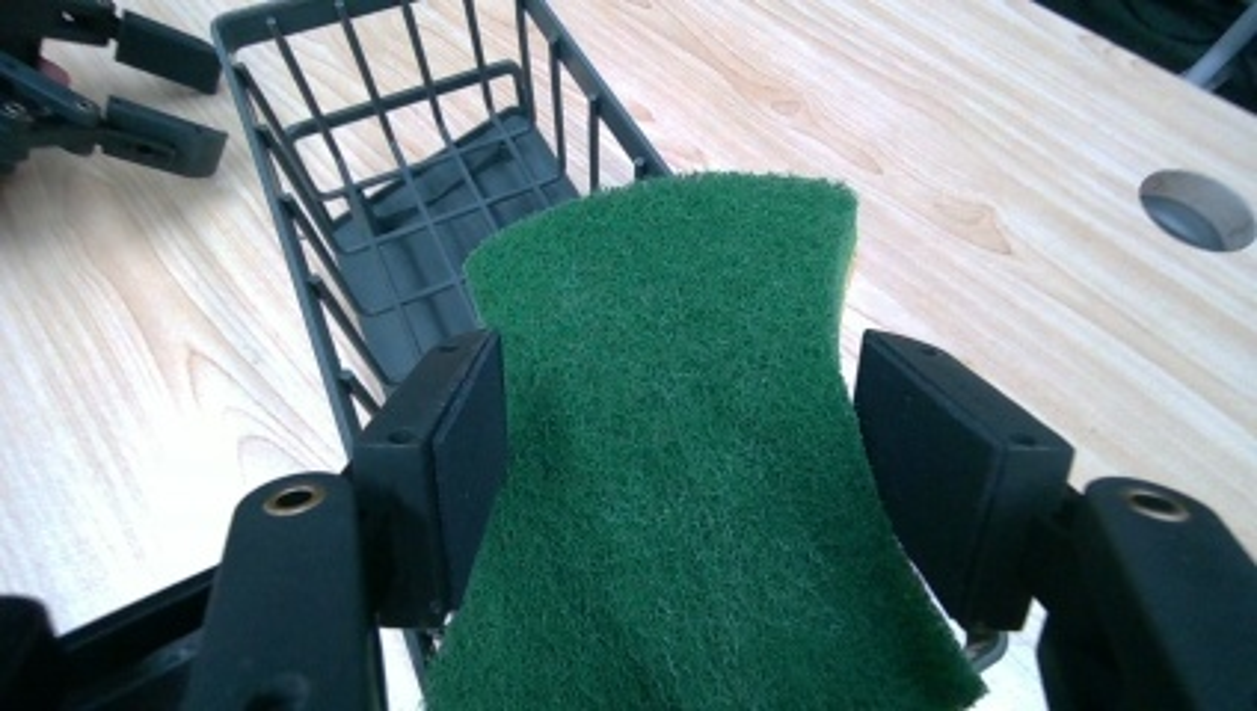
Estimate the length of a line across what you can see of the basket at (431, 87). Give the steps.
Actual size ≈ 9.4 cm
Edges: (279, 234), (633, 122)
Size in pixels = sqrt((633 - 279)^2 + (234 - 122)^2) = 371 px
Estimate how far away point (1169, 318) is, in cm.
26.5
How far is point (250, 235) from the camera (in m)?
0.274
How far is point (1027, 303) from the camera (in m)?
0.266
